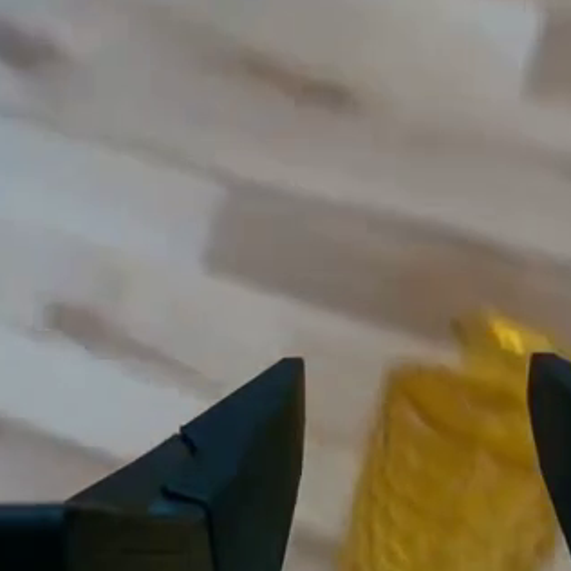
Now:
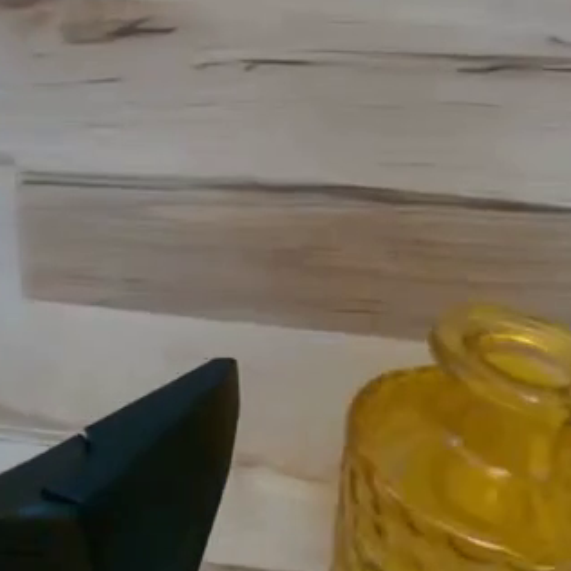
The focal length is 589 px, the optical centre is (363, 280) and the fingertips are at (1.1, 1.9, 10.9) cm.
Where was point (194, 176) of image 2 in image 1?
[353, 205]
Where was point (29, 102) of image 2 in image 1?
[250, 132]
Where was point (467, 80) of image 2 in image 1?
[568, 176]
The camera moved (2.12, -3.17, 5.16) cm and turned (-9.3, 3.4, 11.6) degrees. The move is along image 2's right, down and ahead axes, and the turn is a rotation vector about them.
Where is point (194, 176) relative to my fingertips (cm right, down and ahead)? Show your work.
In image 1: (353, 205)
Lens distortion: small
Corrected for the turn = (353, 205) rotated by (9.3, -3.4, -11.6) degrees = (292, 112)
Parallax in x = 292 - 194 = 98 px
Pixels from centre = 292 - 363 = -71 px
Depth = (focal length * move right - pixels from centre * move ahead) / parallax = (589 * 2.12 - (-71) * 5.16) / 98 = (1248.68 - (-366.36)) / 98 = 1615.04 / 98 = 16.5 cm
Right of the camera = (x - centre x) * depth / focal length = (194 - 363) * 16.5 / 589 = -4.7 cm
Down from the camera = (y - centre y) * depth / focal length = (176 - 280) * 16.5 / 589 = -2.9 cm
From the fingertips = (right, down, depth) - fingertips = (-4.7, -2.9, 16.5) - (1.1, 1.9, 10.9) = (-5.8, -4.8, 5.6) cm
Between the fingers? no
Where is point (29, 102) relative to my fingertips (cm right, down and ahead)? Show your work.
In image 1: (250, 132)
Lens distortion: small
Corrected for the turn = (250, 132) rotated by (9.3, -3.4, -11.6) degrees = (167, 55)
Parallax in x = 167 - 29 = 138 px
Pixels from centre = 167 - 363 = -196 px
Depth = (focal length * move right - pixels from centre * move ahead) / parallax = (589 * 2.12 - (-196) * 5.16) / 138 = (1248.68 - (-1011.36)) / 138 = 2260.04 / 138 = 16.4 cm
Right of the camera = (x - centre x) * depth / focal length = (29 - 363) * 16.4 / 589 = -9.3 cm
Down from the camera = (y - centre y) * depth / focal length = (102 - 280) * 16.4 / 589 = -5.0 cm
From the fingertips = (right, down, depth) - fingertips = (-9.3, -5.0, 16.4) - (1.1, 1.9, 10.9) = (-10.4, -6.9, 5.5) cm
Between the fingers? no
